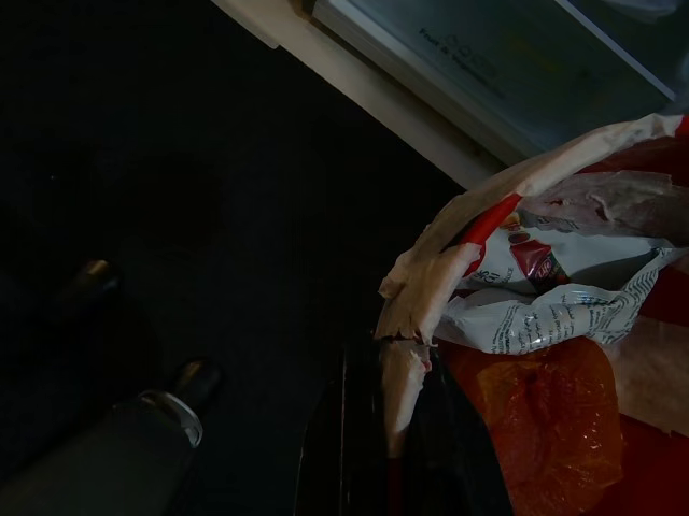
[request] Does the photo show a red-and-white bag? Reply YES or NO.
[reply] YES
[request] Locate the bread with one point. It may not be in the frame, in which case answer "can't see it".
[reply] can't see it
[request] Can you tell me which is farther away, the spot at pixel 660,101 or the spot at pixel 418,23? Answer in a sentence.
[reply] The spot at pixel 418,23 is the farther one.
